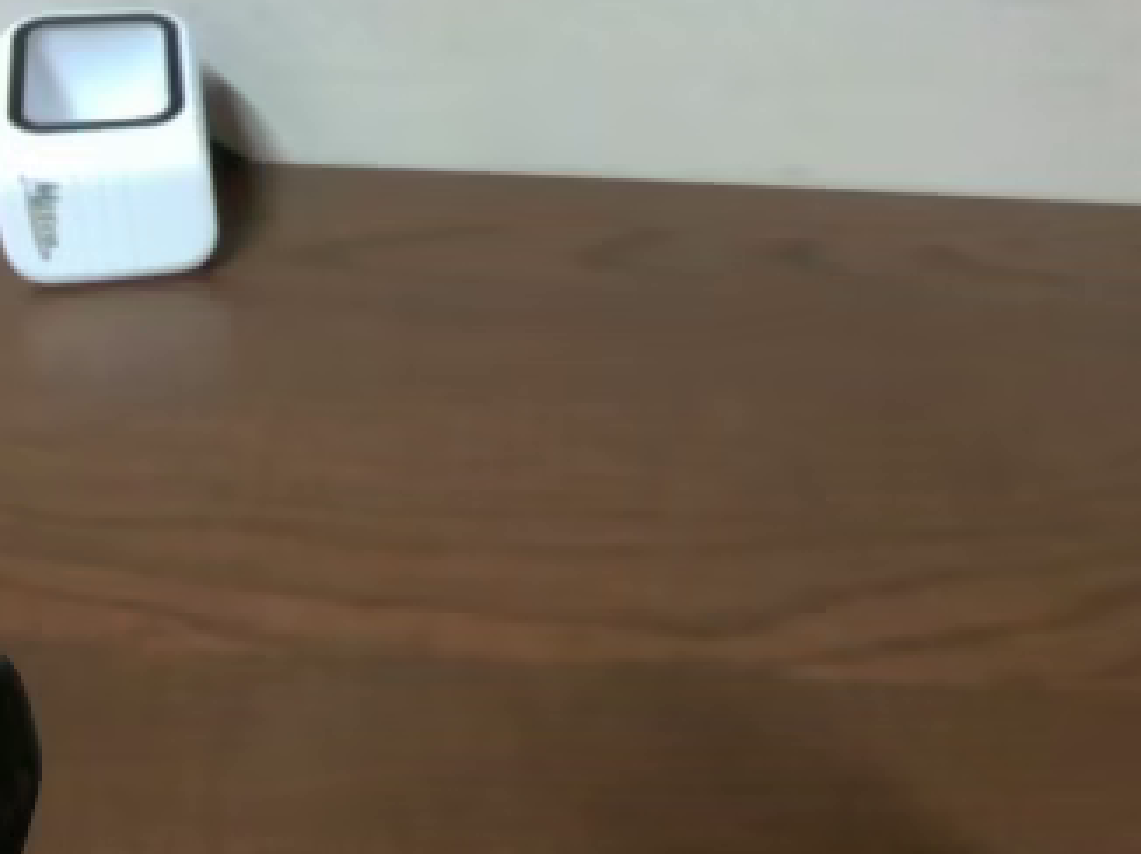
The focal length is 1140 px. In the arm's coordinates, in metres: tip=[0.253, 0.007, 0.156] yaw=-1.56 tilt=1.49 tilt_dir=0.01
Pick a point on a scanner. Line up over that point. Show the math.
Scanner: at (103, 145)
Spot straight below the gripper: below the picture
Error right in the picture ≈ -0.200 m
Error up in the picture ≈ 0.377 m
Picture right, in the arm's axes = (cos(yaw), sin(yaw)) = (cos(-1.56), sin(-1.56)) = (0.011, -1.000)
Picture up, in the arm's axes = (-sin(yaw), cos(yaw)) = (1.000, 0.011)
Move = error right × picture right + error up × picture up = -0.200 × (0.011, -1.000) + 0.377 × (1.000, 0.011) = (0.375, 0.204) m
Goal = tip + move = (0.253, 0.007) + (0.375, 0.204) = (0.628, 0.211) m
Distance to move = √(0.375² + 0.204²) = 0.427 m
Lined up before the move (within 0.02 m)? 0.427 ≥ 0.02, so no
